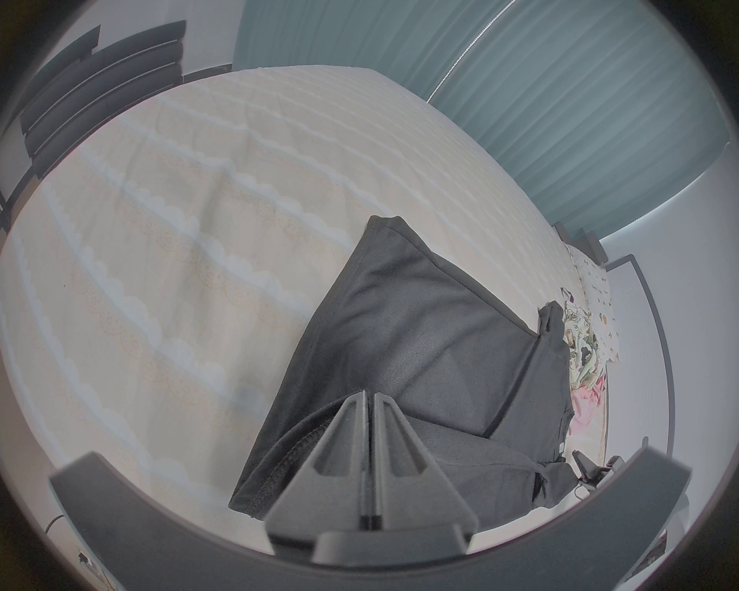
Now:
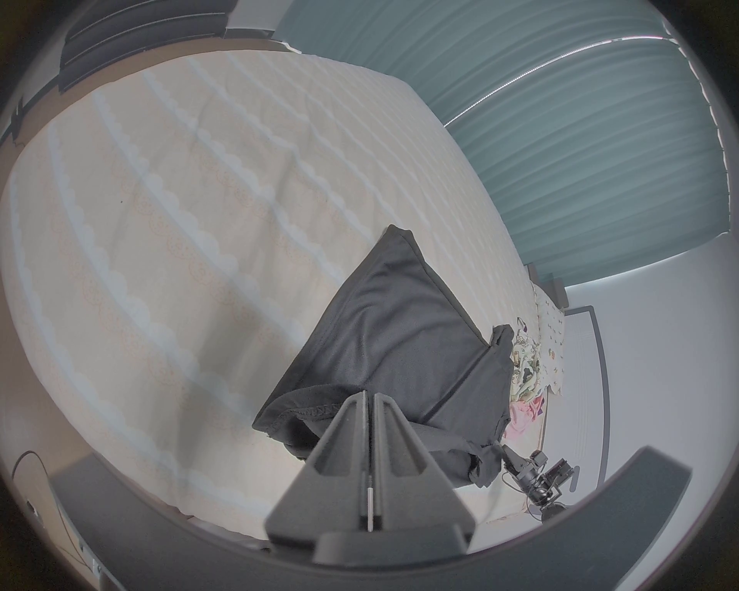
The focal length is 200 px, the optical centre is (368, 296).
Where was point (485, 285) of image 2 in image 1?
[518, 261]
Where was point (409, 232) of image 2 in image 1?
[398, 219]
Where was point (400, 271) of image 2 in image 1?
[397, 275]
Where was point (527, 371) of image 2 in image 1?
[584, 350]
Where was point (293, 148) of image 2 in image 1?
[228, 162]
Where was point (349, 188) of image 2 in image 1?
[307, 186]
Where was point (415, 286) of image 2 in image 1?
[425, 289]
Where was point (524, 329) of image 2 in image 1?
[571, 299]
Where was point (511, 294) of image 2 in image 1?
[548, 262]
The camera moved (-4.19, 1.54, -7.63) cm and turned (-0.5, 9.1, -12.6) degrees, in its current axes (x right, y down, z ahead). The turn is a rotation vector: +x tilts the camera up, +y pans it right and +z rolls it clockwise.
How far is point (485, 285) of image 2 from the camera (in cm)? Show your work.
Same point in image 1: (518, 261)
Lens distortion: too large to triangulate
Depth by eye ≈ 51.5 cm
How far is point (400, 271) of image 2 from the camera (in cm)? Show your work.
Same point in image 1: (397, 275)
Lens distortion: small
Without the rotation = (397, 275) rotated by (0.5, -9.1, 12.6) degrees = (369, 277)
Disparity in x = 369 - 400 = -31 px
Pixels from centre = 369 - 368 = 1 px
Depth = (focal length · move right - pixels from centre · move ahead) / disparity = (200 · (-4.19) - 1 · (-7.63)) / (-31) = (-838 - (-7.63)) / (-31) = -830.37 / (-31) = 26.8 cm
